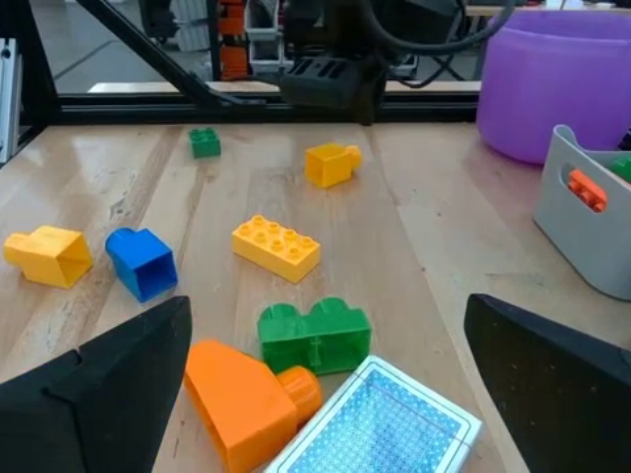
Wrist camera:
deeper of the surface at (x=264, y=32) and the surface at (x=581, y=452) - the surface at (x=264, y=32)
the surface at (x=3, y=30) distance to camera - 47 centimetres
nearer item, the surface at (x=621, y=444) vs the surface at (x=552, y=197) - the surface at (x=621, y=444)
more distant of the surface at (x=558, y=66) / the surface at (x=398, y=319) - the surface at (x=558, y=66)
the surface at (x=3, y=30) → the surface at (x=264, y=32) length - 160 centimetres
